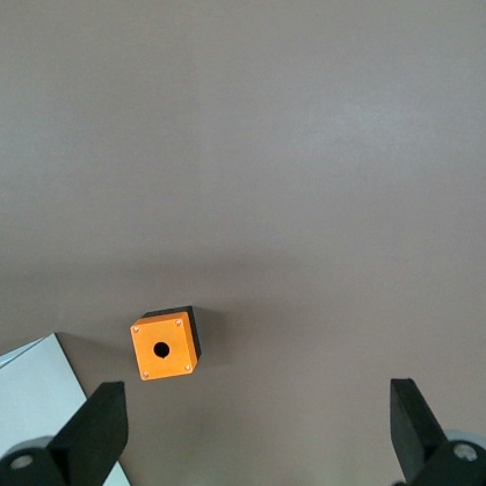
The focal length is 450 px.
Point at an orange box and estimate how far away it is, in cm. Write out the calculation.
Pixel: (165, 334)
Edges: (159, 311), (172, 375)
Apparent size = √((172 − 159)² + (375 − 311)²) = 65 px
True size ≈ 8.7 cm
Distance from the camera = focal length × true size / apparent size = 450 × 8.7 / 65 = 60.2 cm
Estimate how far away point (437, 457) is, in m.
0.104
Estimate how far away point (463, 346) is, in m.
0.654
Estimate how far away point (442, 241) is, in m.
0.639
